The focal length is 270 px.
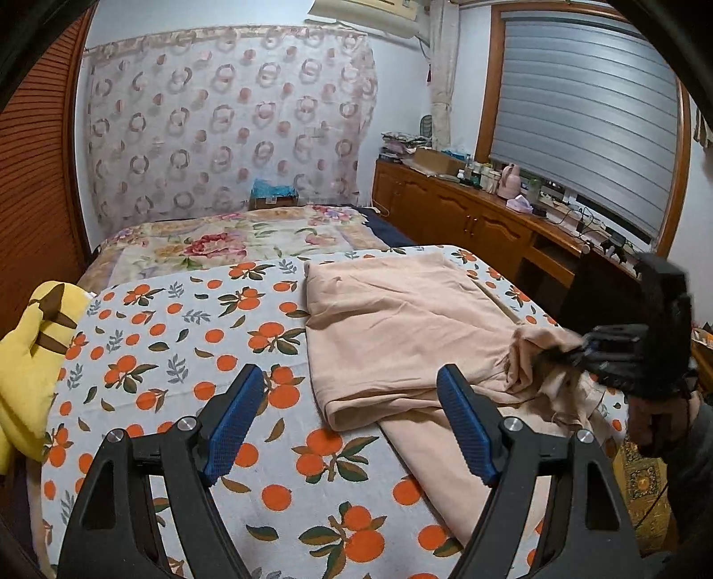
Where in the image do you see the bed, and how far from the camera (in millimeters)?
(187, 338), 254 millimeters

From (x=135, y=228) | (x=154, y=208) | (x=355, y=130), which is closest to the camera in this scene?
(x=135, y=228)

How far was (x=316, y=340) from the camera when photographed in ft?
0.918

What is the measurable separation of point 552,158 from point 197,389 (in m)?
1.978

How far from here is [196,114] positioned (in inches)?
53.22

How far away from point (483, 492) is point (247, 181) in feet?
6.991

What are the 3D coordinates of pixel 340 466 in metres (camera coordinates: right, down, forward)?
(-0.006, 0.123, 0.177)

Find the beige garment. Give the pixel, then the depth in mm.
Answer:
(401, 321), 305 mm

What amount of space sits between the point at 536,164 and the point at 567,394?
5.865ft

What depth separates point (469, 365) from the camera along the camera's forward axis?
0.261m

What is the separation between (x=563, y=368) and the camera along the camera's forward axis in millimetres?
208

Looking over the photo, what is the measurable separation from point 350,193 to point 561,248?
167.2 cm

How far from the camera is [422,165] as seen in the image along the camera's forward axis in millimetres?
1740

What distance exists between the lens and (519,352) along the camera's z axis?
0.234 metres

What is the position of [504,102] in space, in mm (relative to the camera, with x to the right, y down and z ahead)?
(1110, -1410, 1346)

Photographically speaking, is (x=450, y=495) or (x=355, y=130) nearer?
(x=450, y=495)

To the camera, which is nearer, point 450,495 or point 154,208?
point 450,495

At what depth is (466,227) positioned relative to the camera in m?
1.480

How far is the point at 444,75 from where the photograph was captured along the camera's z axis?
1.554 meters
